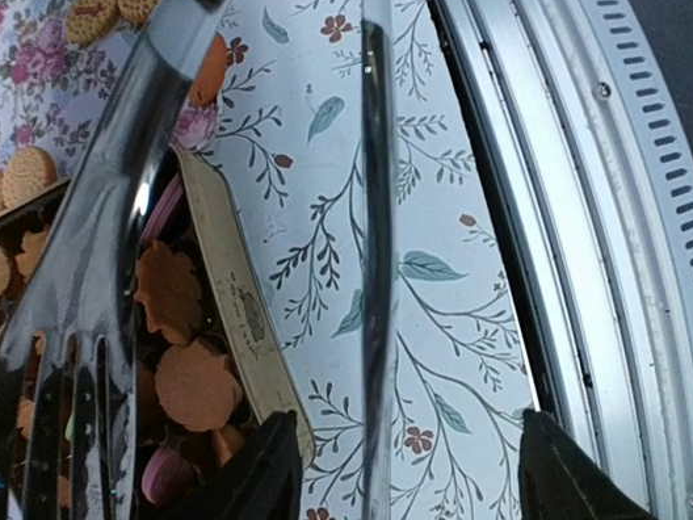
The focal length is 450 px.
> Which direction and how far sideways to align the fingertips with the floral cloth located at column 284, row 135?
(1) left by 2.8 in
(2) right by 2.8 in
(1)
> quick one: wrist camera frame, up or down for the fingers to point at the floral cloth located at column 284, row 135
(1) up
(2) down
(1)
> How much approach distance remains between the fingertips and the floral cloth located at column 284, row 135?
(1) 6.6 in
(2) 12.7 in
(1)
